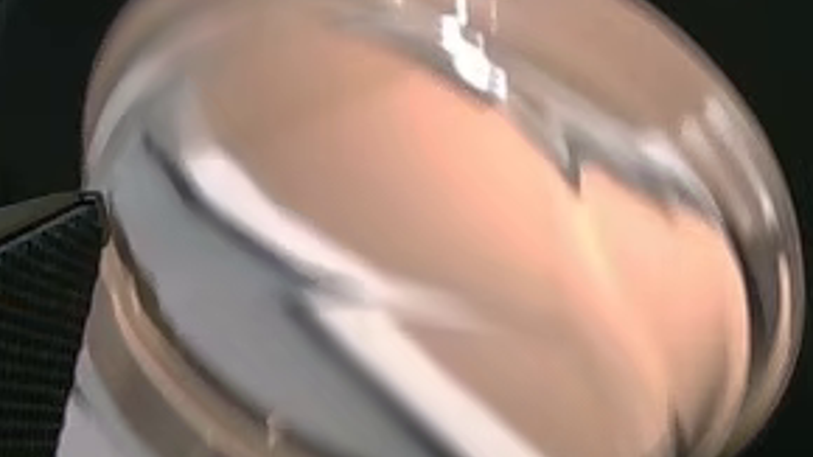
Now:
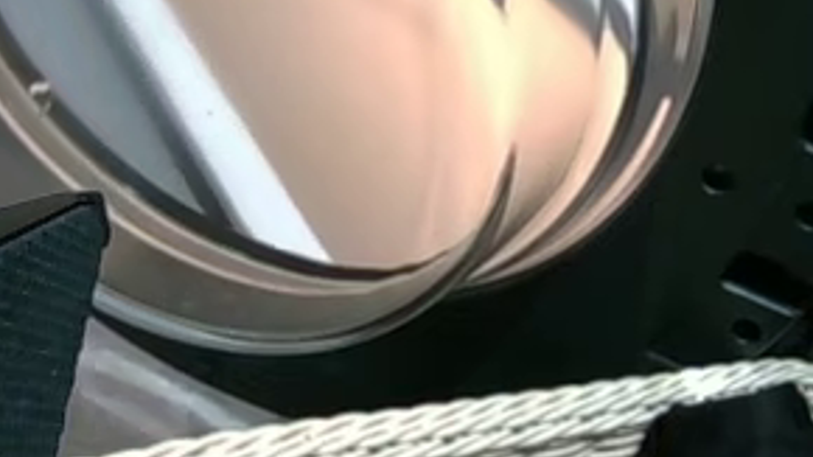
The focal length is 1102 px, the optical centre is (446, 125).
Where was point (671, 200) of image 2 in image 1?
out of view
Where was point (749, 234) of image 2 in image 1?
out of view
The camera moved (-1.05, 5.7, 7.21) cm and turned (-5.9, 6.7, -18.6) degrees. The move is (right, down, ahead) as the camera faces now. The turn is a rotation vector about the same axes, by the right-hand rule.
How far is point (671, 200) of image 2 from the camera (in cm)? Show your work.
Match in image 1: out of view, so can't triangulate
Depth by eye ≈ 35.5 cm
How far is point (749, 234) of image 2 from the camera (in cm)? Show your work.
Match in image 1: out of view, so can't triangulate
Depth by eye ≈ 34.7 cm
